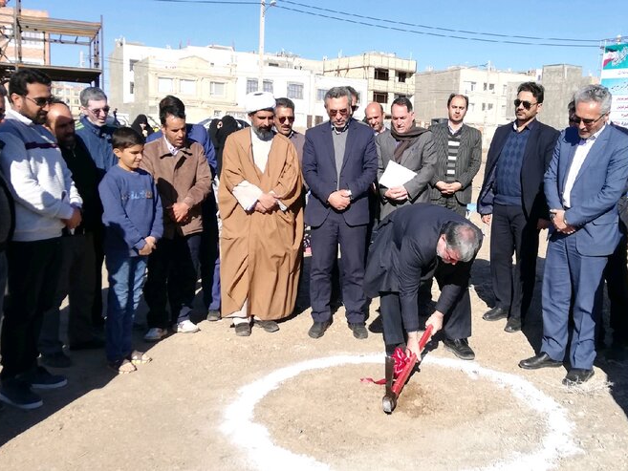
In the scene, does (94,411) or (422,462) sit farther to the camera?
(94,411)

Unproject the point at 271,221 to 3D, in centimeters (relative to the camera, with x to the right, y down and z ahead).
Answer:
(-37, -13, 548)

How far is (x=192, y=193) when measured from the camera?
533cm

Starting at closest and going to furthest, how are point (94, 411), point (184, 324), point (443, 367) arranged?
point (94, 411) < point (443, 367) < point (184, 324)

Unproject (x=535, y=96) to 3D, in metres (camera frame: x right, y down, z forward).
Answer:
(1.96, -1.23, 5.28)

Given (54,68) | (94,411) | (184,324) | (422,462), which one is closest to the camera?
(422,462)

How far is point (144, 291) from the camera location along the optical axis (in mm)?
5387

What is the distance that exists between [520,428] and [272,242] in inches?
106

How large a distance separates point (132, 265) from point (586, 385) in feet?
11.2

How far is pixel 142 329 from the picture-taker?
5604 mm

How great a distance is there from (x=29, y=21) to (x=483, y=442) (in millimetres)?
12330

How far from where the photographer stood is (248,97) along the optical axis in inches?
207

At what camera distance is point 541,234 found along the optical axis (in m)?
9.98

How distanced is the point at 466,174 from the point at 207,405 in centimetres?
328

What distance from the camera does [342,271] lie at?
5.70 metres

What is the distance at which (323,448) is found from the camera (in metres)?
3.50

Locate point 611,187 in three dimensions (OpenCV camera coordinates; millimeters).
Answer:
(2081, -335, 4147)

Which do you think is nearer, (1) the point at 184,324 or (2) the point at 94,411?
(2) the point at 94,411

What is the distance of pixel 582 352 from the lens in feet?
14.2

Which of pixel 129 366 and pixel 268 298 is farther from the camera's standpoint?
pixel 268 298

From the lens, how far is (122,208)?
4570 millimetres

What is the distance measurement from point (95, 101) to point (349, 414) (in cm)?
348

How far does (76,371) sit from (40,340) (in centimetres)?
36
